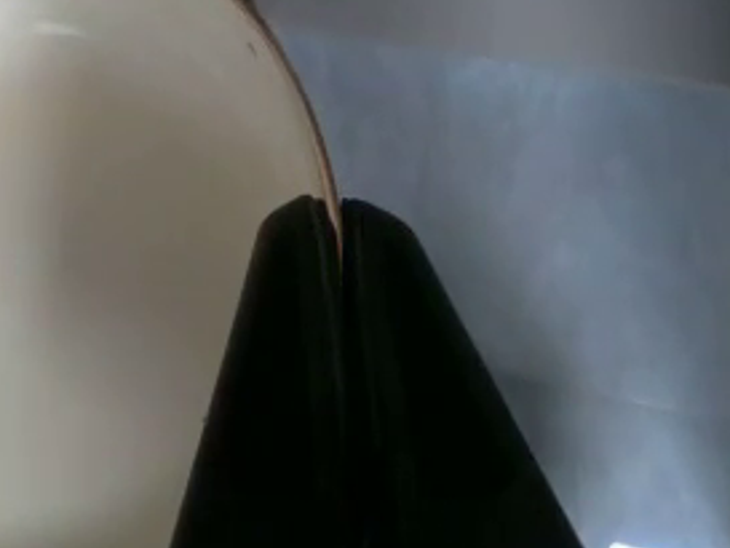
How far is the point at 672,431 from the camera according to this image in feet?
2.547

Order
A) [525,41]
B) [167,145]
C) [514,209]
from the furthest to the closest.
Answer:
[514,209] > [525,41] > [167,145]

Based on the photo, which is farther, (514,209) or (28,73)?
(514,209)

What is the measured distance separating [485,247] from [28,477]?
628mm

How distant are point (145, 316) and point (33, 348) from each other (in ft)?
0.085

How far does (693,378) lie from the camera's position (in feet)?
2.504

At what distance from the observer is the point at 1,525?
176 mm

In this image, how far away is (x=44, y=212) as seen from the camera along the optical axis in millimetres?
177

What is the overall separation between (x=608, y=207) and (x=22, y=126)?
0.634 m

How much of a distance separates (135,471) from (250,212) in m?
0.058

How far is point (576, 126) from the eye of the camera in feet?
2.445

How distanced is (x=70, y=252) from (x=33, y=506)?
5.3 cm

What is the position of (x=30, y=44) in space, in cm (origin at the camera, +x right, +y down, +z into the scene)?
(-6.9, -4.8, 17.4)

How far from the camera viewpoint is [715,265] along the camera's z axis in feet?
2.415

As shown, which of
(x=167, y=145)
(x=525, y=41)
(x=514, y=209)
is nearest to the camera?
(x=167, y=145)

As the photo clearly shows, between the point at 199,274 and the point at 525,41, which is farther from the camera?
the point at 525,41

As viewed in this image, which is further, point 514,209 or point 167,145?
point 514,209

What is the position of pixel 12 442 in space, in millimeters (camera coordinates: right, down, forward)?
(-74, 35, 177)

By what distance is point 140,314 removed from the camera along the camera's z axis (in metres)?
0.176

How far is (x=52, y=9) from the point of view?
172 millimetres

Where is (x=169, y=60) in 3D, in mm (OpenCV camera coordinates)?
(-39, -42, 169)

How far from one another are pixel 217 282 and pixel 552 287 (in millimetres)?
625

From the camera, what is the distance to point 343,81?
30.53 inches
